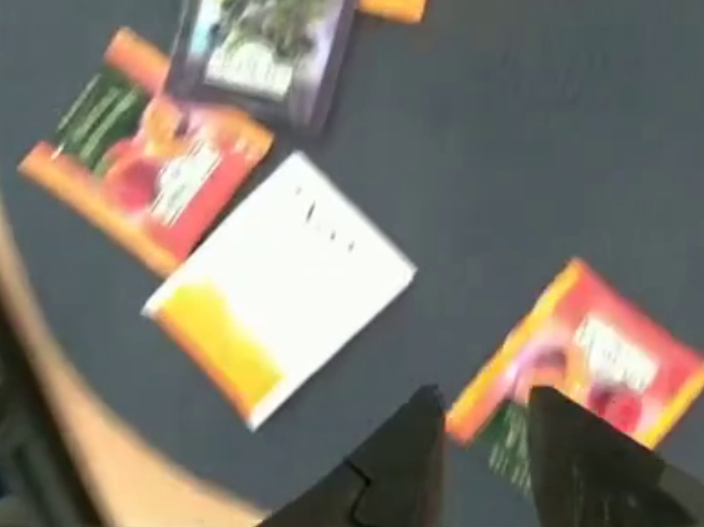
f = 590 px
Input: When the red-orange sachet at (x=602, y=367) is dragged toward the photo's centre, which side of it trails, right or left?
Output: Right.
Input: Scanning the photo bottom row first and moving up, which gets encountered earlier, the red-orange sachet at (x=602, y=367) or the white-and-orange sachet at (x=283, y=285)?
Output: The red-orange sachet.
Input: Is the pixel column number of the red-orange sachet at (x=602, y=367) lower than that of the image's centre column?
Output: No.
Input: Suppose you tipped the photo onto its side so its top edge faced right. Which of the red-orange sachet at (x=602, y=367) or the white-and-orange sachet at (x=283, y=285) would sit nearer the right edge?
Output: The white-and-orange sachet.
